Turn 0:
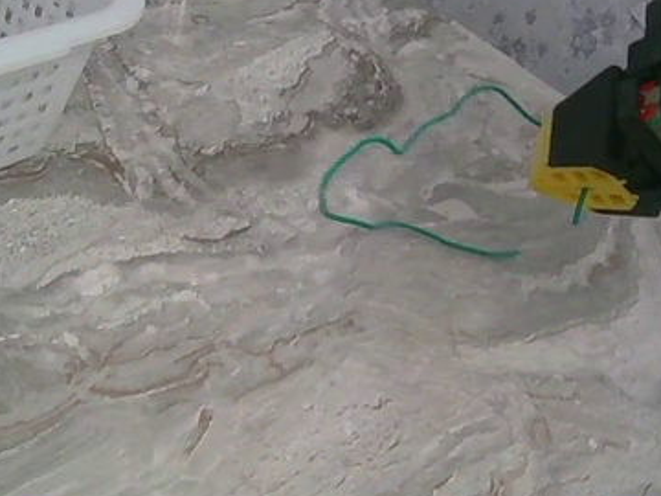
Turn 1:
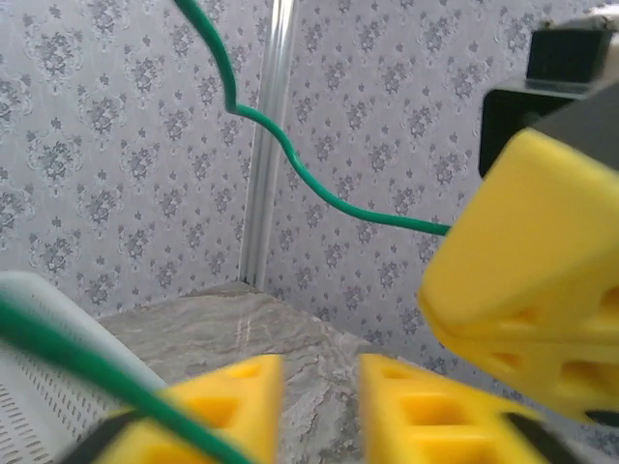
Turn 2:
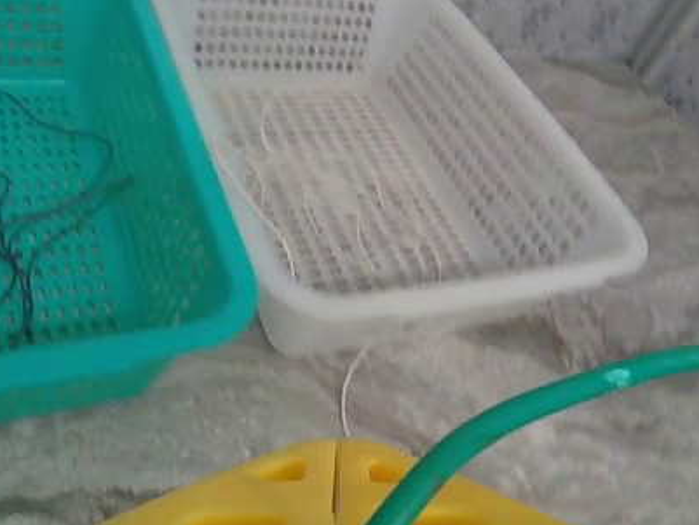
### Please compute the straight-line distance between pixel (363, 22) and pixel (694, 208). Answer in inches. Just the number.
15

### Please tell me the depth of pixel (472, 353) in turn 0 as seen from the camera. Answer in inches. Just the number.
15

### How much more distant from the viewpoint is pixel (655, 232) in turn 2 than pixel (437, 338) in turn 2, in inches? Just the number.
7

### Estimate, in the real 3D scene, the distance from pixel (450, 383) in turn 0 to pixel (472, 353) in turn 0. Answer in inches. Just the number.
1

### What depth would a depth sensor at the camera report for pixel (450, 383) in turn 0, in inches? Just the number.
15

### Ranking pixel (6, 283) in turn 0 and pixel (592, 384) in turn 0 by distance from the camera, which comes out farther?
pixel (592, 384) in turn 0

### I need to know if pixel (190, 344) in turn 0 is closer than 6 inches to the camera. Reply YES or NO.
NO

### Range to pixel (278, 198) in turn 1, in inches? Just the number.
31

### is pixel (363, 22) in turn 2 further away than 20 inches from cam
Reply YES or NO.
YES

